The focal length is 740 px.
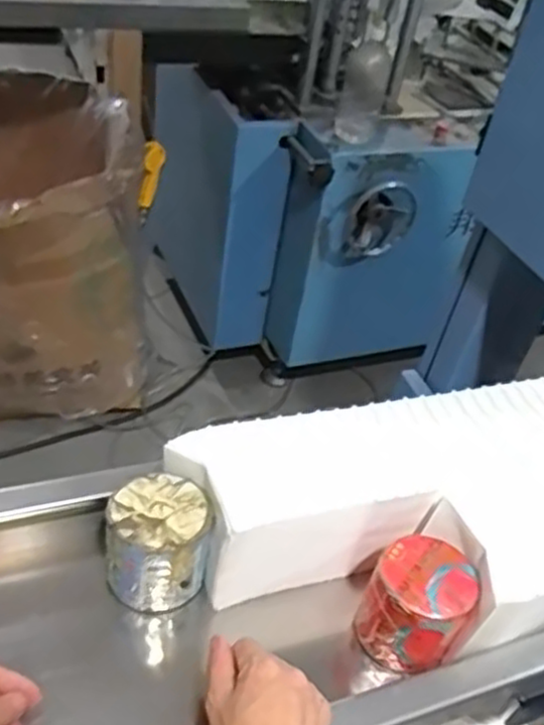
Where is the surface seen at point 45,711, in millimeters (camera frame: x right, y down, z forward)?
(-179, 274, 549)

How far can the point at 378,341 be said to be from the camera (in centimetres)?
204.9

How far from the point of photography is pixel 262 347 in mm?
2207

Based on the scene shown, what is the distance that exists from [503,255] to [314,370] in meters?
1.25

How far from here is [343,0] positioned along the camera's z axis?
1.71 metres

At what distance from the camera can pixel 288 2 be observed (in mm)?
1749

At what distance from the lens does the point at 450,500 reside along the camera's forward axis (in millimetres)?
639

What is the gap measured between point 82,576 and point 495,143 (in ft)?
2.17

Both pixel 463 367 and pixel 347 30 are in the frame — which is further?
pixel 347 30

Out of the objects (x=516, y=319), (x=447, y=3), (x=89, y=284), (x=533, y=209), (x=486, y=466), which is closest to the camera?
(x=486, y=466)

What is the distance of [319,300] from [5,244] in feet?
2.59

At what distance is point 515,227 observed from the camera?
91.5 centimetres

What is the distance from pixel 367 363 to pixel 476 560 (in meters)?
1.52

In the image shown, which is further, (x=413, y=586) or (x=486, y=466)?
(x=486, y=466)

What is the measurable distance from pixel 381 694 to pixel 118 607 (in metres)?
0.24

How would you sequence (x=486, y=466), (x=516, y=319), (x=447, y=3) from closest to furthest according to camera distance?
(x=486, y=466), (x=516, y=319), (x=447, y=3)

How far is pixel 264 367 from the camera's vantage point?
225.3 centimetres

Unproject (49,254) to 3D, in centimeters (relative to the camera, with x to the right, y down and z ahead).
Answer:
(-46.0, -21.6, 157.6)

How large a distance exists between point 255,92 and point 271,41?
124mm

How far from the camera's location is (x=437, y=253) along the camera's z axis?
1.90 metres

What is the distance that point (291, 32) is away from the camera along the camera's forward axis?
1769mm

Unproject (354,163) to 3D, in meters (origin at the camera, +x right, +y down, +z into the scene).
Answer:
(0.184, -0.434, 1.728)
